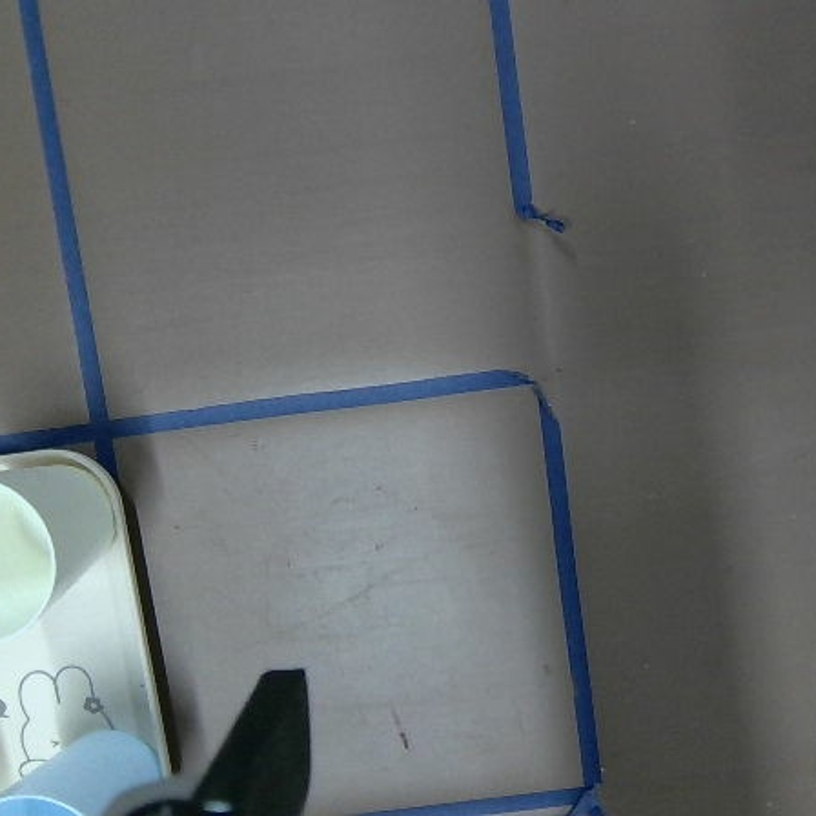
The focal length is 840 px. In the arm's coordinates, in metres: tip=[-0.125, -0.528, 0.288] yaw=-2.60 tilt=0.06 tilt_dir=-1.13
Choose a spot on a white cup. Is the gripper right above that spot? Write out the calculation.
White cup: pixel (8, 534)
Where the gripper would land: (533, 461)
Offset right in the image ≈ -0.287 m
Offset up in the image ≈ -0.034 m
Image right, in the arm's axes = (cos(yaw), sin(yaw)) = (cos(-2.60), sin(-2.60)) = (-0.857, -0.516)
Image up, in the arm's axes = (-sin(yaw), cos(yaw)) = (0.516, -0.857)
Move = offset right × image right + offset up × image up = -0.287 × (-0.857, -0.516) + (-0.034) × (0.516, -0.857) = (0.228, 0.177) m
New position = tip + move = (-0.125, -0.528) + (0.228, 0.177) = (0.103, -0.351) m
Distance to move = √(0.228² + 0.177²) = 0.289 m
Lined up (within 0.02 m)? 0.289 ≥ 0.02, so no
